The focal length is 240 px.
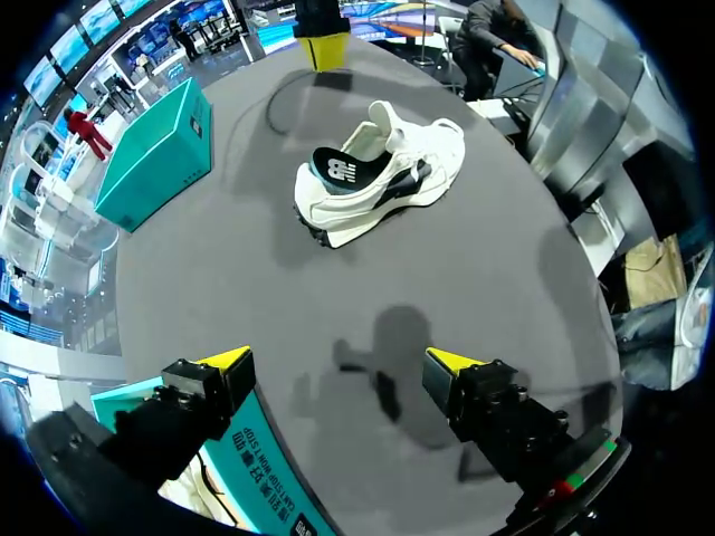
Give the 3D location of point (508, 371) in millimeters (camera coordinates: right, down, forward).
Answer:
(60, 39, 69)

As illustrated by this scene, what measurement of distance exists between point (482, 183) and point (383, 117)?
0.221 metres

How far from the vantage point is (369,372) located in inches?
11.05

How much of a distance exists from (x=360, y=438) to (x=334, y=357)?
0.393 ft

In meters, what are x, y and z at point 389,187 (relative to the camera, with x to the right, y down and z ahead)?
(0.046, -0.096, 0.269)

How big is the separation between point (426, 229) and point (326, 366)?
0.775ft

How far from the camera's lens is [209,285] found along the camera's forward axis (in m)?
0.341

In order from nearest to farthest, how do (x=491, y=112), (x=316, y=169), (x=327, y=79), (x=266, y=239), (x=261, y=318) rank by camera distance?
(x=316, y=169) < (x=261, y=318) < (x=266, y=239) < (x=327, y=79) < (x=491, y=112)

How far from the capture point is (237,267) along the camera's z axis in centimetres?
34.4

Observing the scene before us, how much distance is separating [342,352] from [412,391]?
0.106m

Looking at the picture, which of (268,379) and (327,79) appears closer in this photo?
(268,379)

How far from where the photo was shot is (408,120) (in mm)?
404

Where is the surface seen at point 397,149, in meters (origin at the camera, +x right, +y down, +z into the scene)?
(0.051, -0.131, 0.235)

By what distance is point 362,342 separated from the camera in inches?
11.55

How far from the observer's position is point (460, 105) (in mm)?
412

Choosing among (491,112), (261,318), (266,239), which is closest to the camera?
(261,318)

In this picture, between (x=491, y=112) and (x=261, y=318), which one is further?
(x=491, y=112)

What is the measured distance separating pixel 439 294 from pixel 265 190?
331 millimetres

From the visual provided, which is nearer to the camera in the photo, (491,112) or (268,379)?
(268,379)

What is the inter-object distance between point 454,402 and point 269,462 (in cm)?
27.5

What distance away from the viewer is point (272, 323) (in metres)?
0.313

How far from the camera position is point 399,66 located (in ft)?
1.601

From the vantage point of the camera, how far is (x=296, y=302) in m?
0.318
